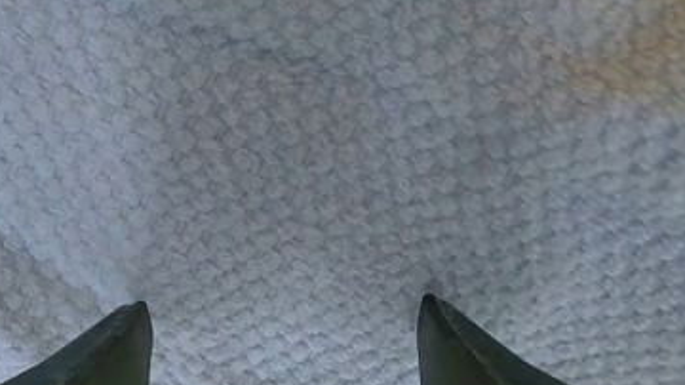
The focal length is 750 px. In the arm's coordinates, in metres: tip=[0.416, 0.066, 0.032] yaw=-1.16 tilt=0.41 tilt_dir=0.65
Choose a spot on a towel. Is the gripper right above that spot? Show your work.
Towel: pixel (42, 48)
Where the gripper would land: (281, 316)
Offset right in the image: about -0.042 m
Offset up in the image: about 0.053 m
Image right, in the arm's axes = (cos(yaw), sin(yaw)) = (cos(-1.16), sin(-1.16)) = (0.399, -0.917)
Image up, in the arm's axes = (-sin(yaw), cos(yaw)) = (0.917, 0.399)
Move = offset right * image right + offset up * image up = -0.042 * (0.399, -0.917) + 0.053 * (0.917, 0.399) = (0.032, 0.060) m
New position = tip + move = (0.416, 0.066) + (0.032, 0.060) = (0.448, 0.126) m
Distance to move = sqrt(0.032^2 + 0.060^2) = 0.068 m
Lined up (within 0.02 m)? 0.068 >= 0.02, so no
